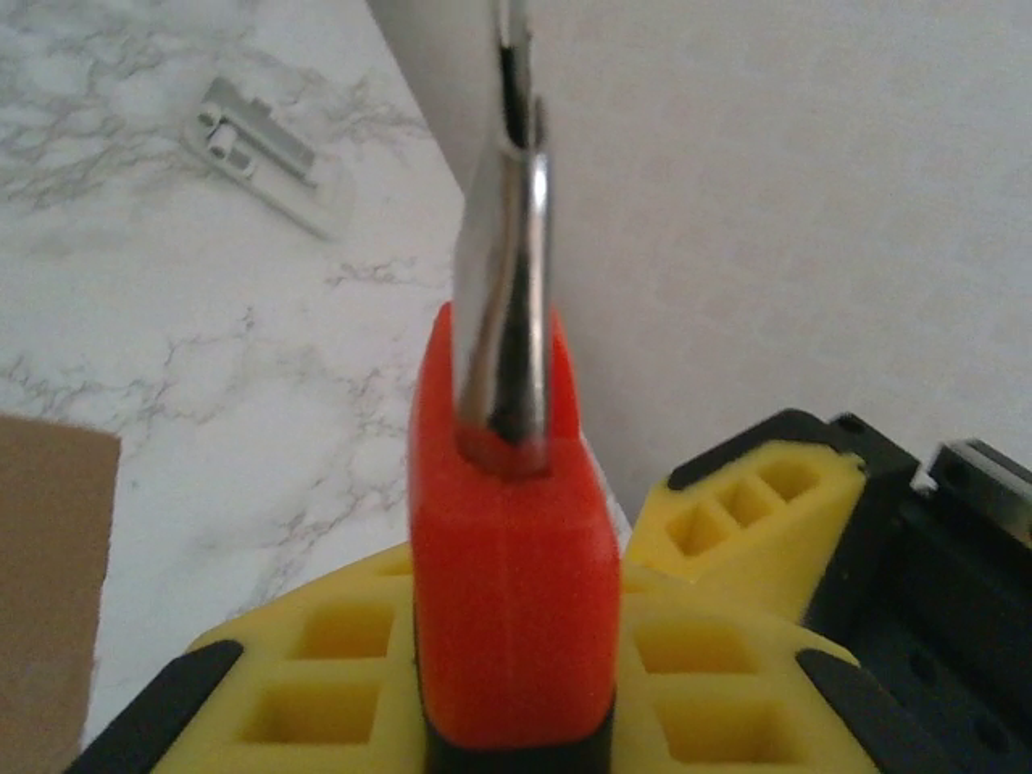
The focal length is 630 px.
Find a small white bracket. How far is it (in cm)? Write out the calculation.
Location: (234, 133)
Edge pixels: (198, 108), (347, 207)
Apparent size = sqrt((347 - 198)**2 + (207 - 108)**2) = 179 px
True size ~ 11.2 cm
Depth = focal length * true size / apparent size = 630 * 11.2 / 179 = 39.4 cm
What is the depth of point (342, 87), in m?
0.498
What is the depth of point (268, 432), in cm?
35.2
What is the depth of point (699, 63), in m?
0.502
